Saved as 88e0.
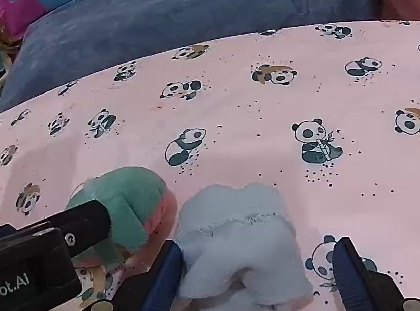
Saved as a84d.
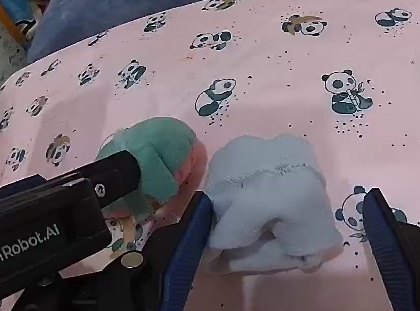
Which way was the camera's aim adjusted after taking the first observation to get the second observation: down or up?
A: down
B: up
A
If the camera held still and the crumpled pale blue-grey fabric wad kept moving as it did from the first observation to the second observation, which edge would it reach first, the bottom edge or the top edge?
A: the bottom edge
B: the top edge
B
